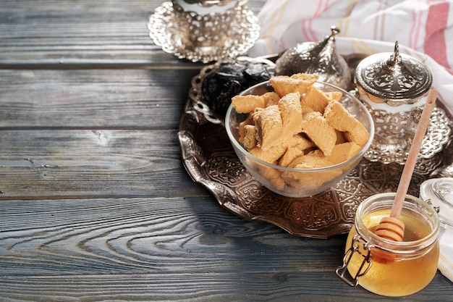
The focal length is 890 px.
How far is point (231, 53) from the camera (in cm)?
98.1
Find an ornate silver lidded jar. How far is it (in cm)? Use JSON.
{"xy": [392, 101], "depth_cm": 79.8}
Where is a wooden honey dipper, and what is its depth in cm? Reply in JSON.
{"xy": [394, 221], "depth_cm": 70.2}
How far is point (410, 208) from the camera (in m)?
0.726
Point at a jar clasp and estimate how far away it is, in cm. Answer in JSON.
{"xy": [348, 259], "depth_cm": 69.8}
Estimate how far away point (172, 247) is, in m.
0.753
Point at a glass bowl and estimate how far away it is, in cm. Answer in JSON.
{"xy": [297, 175], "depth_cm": 74.4}
